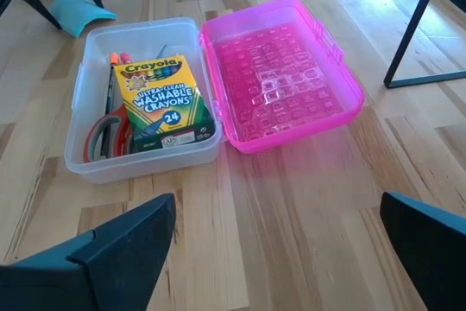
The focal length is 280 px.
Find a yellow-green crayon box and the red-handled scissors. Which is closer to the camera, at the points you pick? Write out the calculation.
Yellow-green crayon box: at (168, 113), depth ≈ 25.3 cm
Red-handled scissors: at (116, 117), depth ≈ 27.9 cm
Compare the depths: 25.3 < 27.9
Closer: yellow-green crayon box
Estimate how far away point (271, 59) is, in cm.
36.3
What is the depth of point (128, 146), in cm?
26.4
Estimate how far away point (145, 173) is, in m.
0.259
